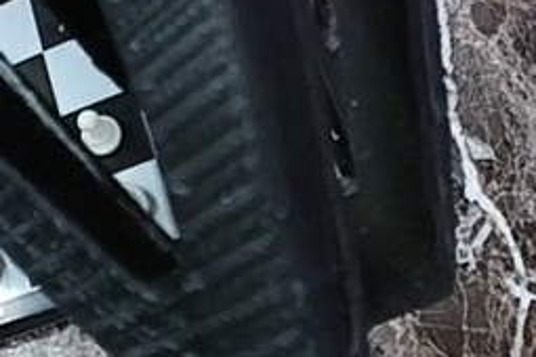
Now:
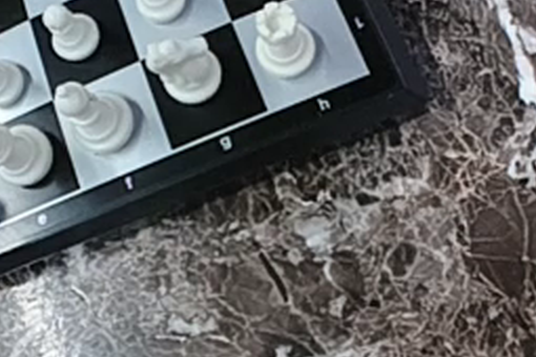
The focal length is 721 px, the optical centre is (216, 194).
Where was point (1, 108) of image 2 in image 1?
hidden
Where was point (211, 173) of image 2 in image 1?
hidden
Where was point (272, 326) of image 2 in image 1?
out of view
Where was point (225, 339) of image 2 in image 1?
out of view
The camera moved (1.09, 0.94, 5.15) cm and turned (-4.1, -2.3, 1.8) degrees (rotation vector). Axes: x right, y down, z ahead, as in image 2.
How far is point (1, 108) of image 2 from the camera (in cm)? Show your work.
In image 1: hidden, so can't triangulate
Depth ≈ 23.3 cm
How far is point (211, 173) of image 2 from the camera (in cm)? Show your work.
In image 1: hidden, so can't triangulate
Depth ≈ 21.7 cm
